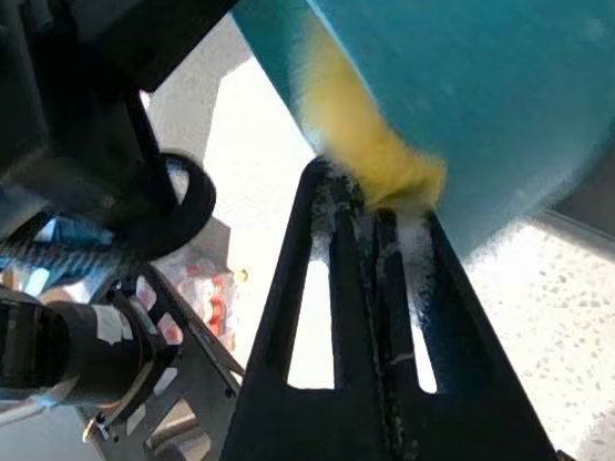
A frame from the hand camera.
camera distance: the spot at pixel <34, 327> less than the spot at pixel <573, 308>? Answer yes or no.
no
How far from the camera would you say the spot at pixel <219, 320> is?
628 millimeters
I want to know how far the spot at pixel <573, 308> is from the spot at pixel <578, 434>.
60 millimeters
What's the range from the camera to the spot at pixel <578, 434>?
335 millimeters
